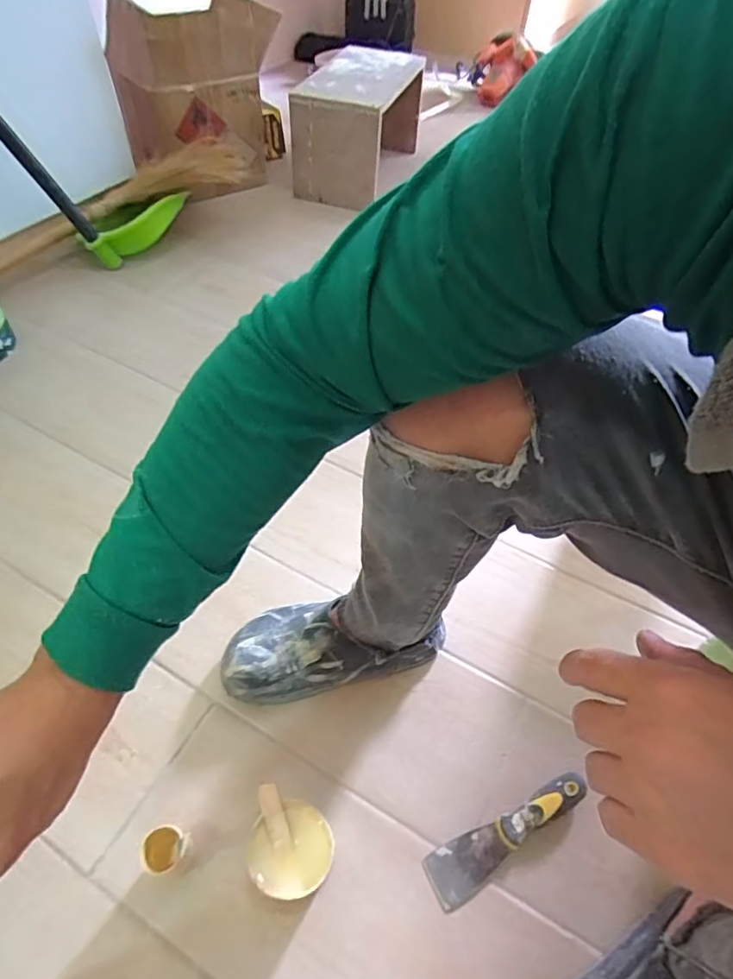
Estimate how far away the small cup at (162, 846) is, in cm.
54.2
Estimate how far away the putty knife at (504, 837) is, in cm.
58.2
